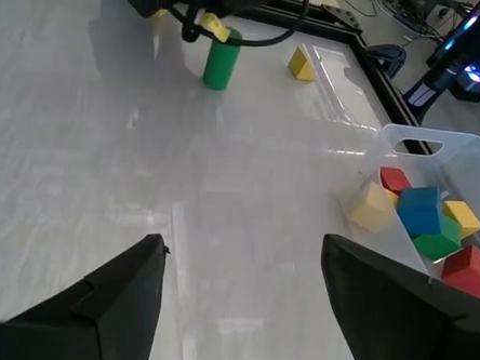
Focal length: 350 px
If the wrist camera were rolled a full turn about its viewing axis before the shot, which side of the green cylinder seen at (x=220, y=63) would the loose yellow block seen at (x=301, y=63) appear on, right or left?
Right.
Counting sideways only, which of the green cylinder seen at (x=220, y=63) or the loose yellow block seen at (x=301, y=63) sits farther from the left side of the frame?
The loose yellow block.
